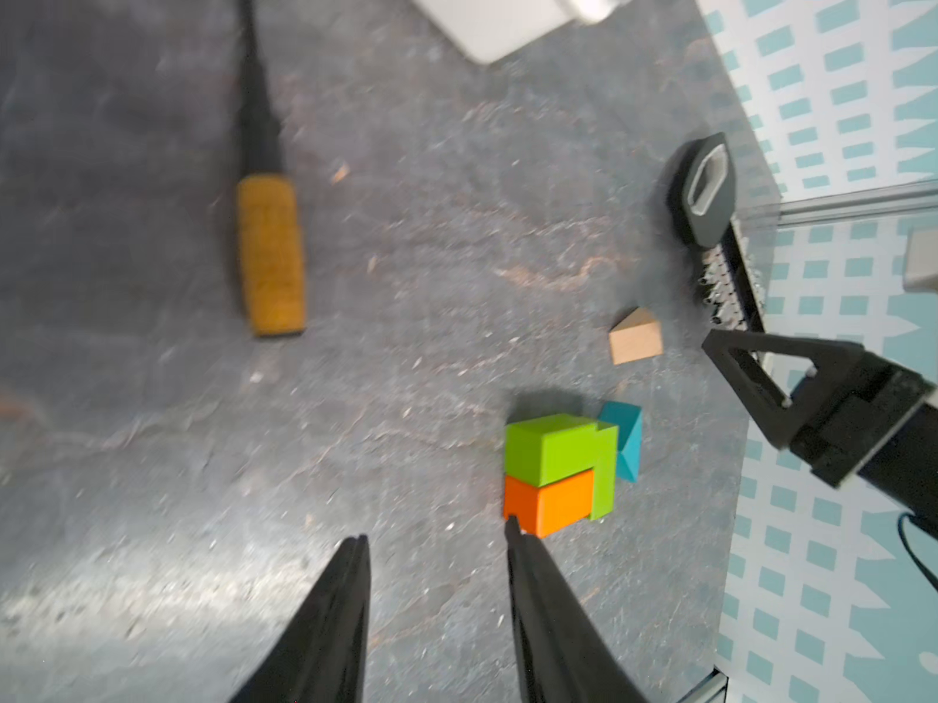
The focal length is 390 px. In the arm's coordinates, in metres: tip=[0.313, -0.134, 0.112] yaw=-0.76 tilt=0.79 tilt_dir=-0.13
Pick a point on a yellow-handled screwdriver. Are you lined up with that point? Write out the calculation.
Yellow-handled screwdriver: at (272, 253)
Going straight down, the gripper lands at: (291, 459)
Gap right in the picture ≈ -0.014 m
Gap up in the picture ≈ 0.078 m
Picture right, in the arm's axes = (cos(yaw), sin(yaw)) = (cos(-0.76), sin(-0.76)) = (0.725, -0.689)
Picture up, in the arm's axes = (-sin(yaw), cos(yaw)) = (0.689, 0.725)
Move = gap right · picture right + gap up · picture up = -0.014 · (0.725, -0.689) + 0.078 · (0.689, 0.725) = (0.044, 0.066) m
New position = tip + move = (0.313, -0.134) + (0.044, 0.066) = (0.357, -0.068) m
Length of the move = √(0.044² + 0.066²) = 0.079 m
Lined up (within 0.02 m)? 0.079 ≥ 0.02, so no
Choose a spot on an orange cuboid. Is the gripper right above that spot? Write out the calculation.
Orange cuboid: at (549, 503)
Going straight down, the gripper lands at: (291, 459)
Gap right in the picture ≈ 0.145 m
Gap up in the picture ≈ -0.048 m
Picture right, in the arm's axes = (cos(yaw), sin(yaw)) = (cos(-0.76), sin(-0.76)) = (0.725, -0.689)
Picture up, in the arm's axes = (-sin(yaw), cos(yaw)) = (0.689, 0.725)
Move = gap right · picture right + gap up · picture up = 0.145 · (0.725, -0.689) + (-0.048) · (0.689, 0.725) = (0.072, -0.135) m
New position = tip + move = (0.313, -0.134) + (0.072, -0.135) = (0.385, -0.269) m
Length of the move = √(0.072² + (-0.135)²) = 0.153 m
Lined up (within 0.02 m)? 0.153 ≥ 0.02, so no
